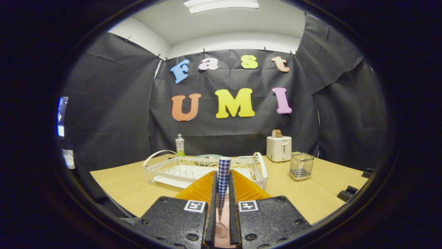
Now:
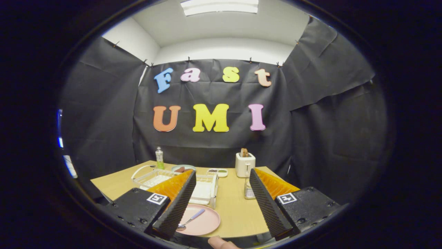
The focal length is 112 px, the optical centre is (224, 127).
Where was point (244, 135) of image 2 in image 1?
[271, 119]
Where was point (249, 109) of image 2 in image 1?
[273, 93]
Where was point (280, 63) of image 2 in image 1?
[293, 52]
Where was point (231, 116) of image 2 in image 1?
[256, 100]
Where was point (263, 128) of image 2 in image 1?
[290, 110]
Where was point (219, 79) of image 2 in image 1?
[238, 66]
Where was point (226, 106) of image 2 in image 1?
[250, 90]
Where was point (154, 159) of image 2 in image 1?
[174, 149]
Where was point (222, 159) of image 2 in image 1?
[251, 147]
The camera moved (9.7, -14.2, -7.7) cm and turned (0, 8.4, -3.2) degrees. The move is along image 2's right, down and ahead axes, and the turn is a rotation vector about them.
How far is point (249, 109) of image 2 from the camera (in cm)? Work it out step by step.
In image 1: (273, 93)
Lens distortion: too large to triangulate
Depth: about 108.2 cm
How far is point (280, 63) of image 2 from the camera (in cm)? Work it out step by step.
In image 1: (293, 52)
Lens distortion: too large to triangulate
Depth: about 121.7 cm
